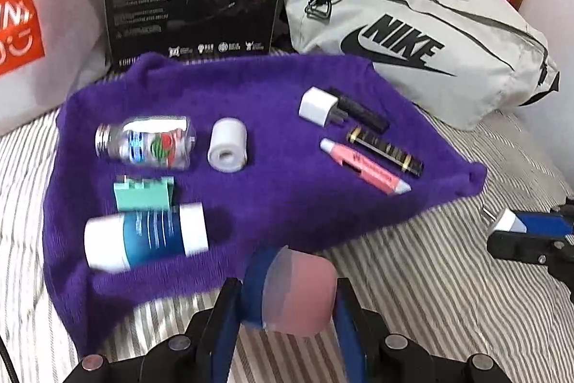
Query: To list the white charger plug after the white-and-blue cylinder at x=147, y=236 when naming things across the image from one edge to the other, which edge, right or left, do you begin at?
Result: Left
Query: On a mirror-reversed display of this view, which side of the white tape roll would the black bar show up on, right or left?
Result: Left
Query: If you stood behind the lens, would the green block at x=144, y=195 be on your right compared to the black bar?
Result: No
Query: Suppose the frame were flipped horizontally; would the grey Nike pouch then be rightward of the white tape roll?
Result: No
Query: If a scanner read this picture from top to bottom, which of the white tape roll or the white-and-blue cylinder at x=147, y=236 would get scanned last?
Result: The white-and-blue cylinder
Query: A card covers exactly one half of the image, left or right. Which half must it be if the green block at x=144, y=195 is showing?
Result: Right
